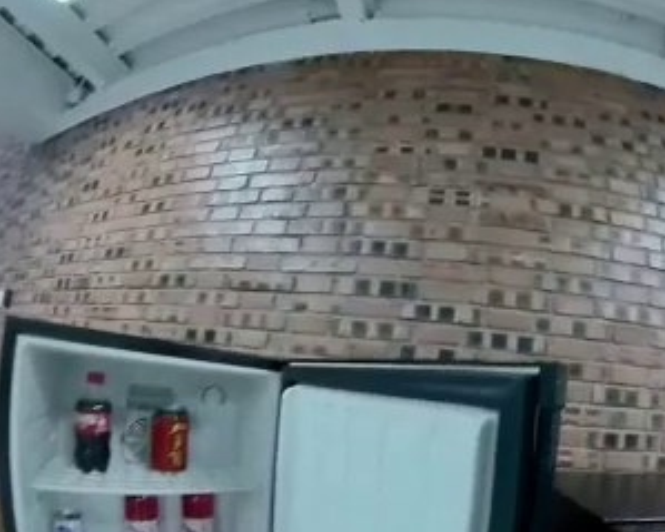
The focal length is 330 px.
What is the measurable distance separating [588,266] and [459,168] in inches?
19.51

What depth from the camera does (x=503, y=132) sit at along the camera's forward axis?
40.94 inches

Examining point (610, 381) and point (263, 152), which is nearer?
point (610, 381)

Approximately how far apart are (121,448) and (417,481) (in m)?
0.591

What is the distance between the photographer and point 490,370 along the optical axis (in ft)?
0.655

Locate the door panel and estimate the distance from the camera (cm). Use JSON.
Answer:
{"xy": [383, 468], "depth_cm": 25.8}

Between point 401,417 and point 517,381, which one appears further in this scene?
point 401,417

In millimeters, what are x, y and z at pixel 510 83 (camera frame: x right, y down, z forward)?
(596, -707, 1114)

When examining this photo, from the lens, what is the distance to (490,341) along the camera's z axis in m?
0.813

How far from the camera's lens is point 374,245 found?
40.11 inches

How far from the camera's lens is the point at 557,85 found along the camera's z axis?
1064 mm

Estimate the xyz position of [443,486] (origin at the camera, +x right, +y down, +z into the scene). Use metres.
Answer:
(0.076, 0.157, 0.196)

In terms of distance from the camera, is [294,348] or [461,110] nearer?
[294,348]

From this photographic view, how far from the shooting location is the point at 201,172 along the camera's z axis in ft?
4.484

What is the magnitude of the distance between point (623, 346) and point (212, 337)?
1.254 metres

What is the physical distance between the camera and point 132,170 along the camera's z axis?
5.060 ft

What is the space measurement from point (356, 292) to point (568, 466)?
2.540 feet

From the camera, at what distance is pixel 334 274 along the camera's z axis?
102.5 centimetres
